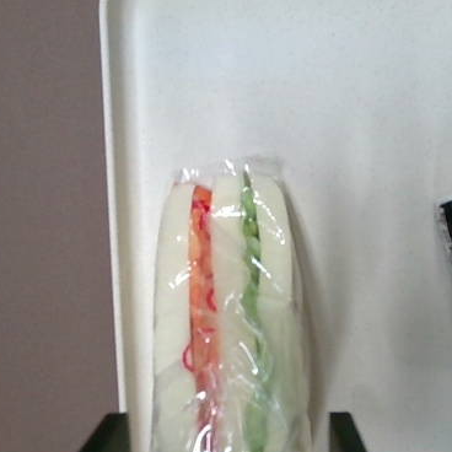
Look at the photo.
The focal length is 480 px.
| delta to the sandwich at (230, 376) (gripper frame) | 1 mm to the left, 16 mm up, 3 mm forward |
